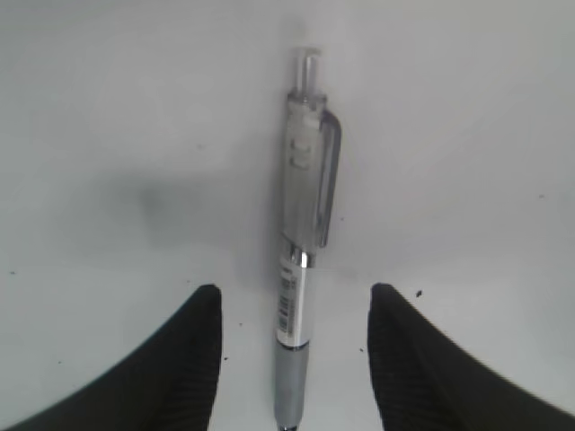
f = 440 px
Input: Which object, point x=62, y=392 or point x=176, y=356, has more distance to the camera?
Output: Point x=62, y=392.
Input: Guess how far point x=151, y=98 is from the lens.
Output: About 119 millimeters.
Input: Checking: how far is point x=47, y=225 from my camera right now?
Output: About 135 millimeters.
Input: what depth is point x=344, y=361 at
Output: About 166 millimeters.
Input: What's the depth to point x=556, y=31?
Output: About 116 millimeters.
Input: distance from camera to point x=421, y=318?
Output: About 98 millimeters.
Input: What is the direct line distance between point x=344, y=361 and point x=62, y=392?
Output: About 106 millimeters.
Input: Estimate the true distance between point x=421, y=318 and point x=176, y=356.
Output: About 52 millimeters.
